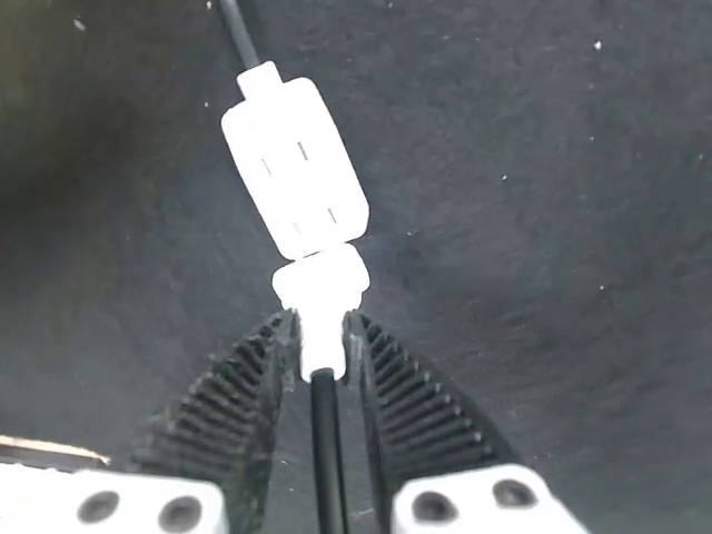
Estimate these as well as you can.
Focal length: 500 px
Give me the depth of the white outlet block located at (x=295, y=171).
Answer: 14.4 cm.
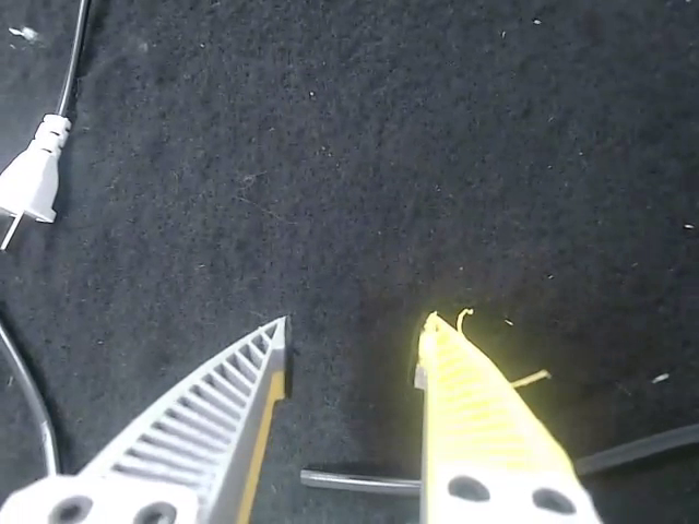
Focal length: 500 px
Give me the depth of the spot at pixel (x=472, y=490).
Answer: 8.0 cm.
